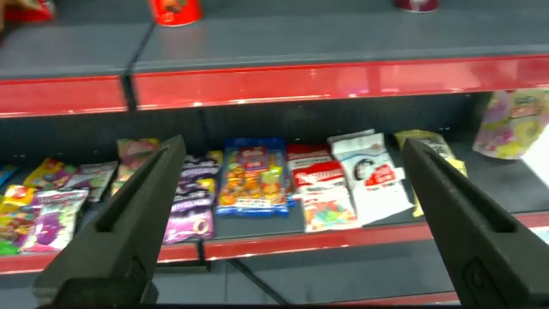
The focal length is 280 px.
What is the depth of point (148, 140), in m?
0.75
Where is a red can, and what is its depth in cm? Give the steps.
Pixel: (172, 18)
Edges: (153, 13), (201, 13)
Apparent size = 201 - 153 = 48 px
Actual size ≈ 6.6 cm
Distance from the camera = focal length · actual size / apparent size = 280 · 6.6 / 48 = 38.5 cm
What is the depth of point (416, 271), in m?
0.96
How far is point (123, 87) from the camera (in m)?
0.32
